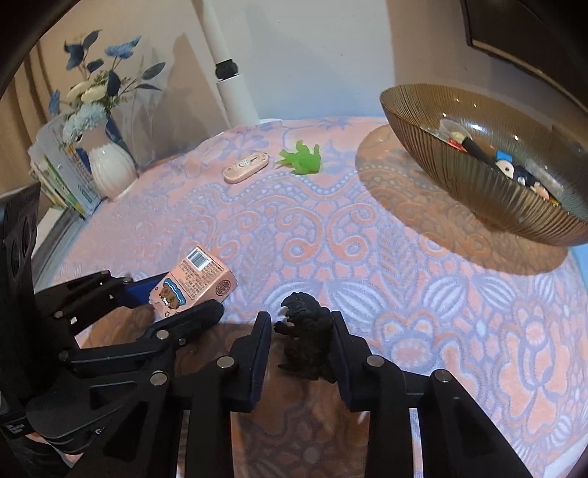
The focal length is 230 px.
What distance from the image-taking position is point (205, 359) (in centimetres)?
12.4

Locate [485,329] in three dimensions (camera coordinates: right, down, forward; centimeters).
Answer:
(11.2, 4.1, 9.4)

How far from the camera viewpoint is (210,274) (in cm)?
14.0

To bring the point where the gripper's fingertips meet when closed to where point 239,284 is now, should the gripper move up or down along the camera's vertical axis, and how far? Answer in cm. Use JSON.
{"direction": "up", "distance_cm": 1.9}

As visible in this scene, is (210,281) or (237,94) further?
(237,94)

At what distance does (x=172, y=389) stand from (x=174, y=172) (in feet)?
1.16

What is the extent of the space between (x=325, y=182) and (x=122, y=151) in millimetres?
414

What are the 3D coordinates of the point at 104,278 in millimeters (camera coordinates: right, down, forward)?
(-144, 14, 125)

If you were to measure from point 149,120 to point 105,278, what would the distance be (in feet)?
1.59

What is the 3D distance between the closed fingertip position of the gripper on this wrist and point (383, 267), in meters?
0.06

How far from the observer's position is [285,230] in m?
0.18

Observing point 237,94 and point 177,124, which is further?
point 177,124

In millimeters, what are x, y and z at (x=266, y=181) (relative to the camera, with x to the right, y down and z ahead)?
(-31, -82, 226)

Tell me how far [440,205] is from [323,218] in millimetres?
100

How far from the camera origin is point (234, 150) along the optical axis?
27.0cm

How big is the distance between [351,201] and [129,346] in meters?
0.18

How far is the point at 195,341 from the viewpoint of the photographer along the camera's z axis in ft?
0.44

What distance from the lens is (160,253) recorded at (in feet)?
0.65

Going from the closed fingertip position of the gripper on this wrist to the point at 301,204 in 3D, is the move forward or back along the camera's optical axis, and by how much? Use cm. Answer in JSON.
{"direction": "forward", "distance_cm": 6.3}

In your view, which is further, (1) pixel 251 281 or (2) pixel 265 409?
(1) pixel 251 281

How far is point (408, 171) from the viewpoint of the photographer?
0.625 ft

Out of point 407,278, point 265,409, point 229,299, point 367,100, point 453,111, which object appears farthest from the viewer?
point 367,100

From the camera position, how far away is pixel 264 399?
0.344 feet

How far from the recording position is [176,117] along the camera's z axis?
0.38 metres

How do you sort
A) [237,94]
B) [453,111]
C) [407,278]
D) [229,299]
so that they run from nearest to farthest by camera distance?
[407,278] < [229,299] < [453,111] < [237,94]

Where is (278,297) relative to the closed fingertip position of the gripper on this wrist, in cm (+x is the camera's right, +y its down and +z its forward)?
(-1.2, -1.3, 1.3)

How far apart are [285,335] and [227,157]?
239mm
